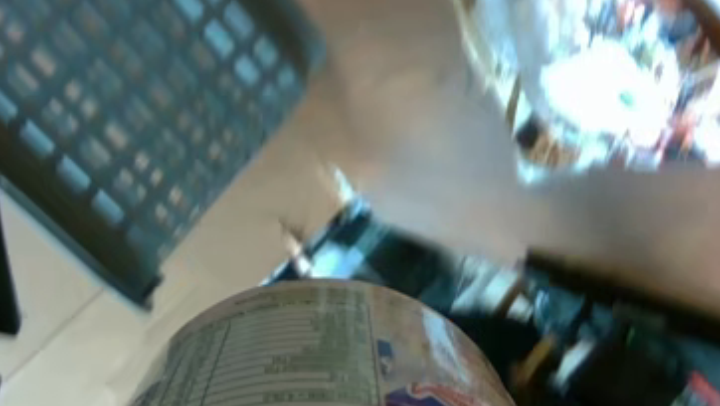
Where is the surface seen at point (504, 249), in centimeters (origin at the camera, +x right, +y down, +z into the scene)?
(13.7, 4.6, 62.6)

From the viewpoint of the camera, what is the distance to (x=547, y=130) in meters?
0.345

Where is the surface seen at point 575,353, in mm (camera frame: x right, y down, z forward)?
(158, 111, 475)

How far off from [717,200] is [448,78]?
192 mm

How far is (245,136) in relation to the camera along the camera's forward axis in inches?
21.74

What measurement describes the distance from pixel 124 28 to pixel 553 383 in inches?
16.52

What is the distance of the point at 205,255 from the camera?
879mm

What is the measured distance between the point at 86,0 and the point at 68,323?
47.5cm

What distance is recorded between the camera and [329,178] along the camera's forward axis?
94.5 cm

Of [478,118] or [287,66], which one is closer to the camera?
[478,118]

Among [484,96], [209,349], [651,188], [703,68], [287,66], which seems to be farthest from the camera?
[287,66]

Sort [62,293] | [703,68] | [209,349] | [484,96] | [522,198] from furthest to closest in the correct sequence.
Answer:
1. [62,293]
2. [522,198]
3. [484,96]
4. [703,68]
5. [209,349]

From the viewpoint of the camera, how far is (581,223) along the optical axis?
1.529 feet

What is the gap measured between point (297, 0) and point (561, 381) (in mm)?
373

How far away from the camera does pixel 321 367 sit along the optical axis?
7.2cm

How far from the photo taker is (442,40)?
1.407 feet

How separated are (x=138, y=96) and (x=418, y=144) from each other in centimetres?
24.5

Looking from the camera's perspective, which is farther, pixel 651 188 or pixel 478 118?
pixel 478 118

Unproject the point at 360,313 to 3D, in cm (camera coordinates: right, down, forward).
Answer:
(0.0, 1.4, 8.4)

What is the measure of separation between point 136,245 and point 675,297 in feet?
1.310

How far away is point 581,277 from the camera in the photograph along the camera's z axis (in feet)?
1.700

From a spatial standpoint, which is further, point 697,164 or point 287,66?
point 287,66

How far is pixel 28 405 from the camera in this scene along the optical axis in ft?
2.637
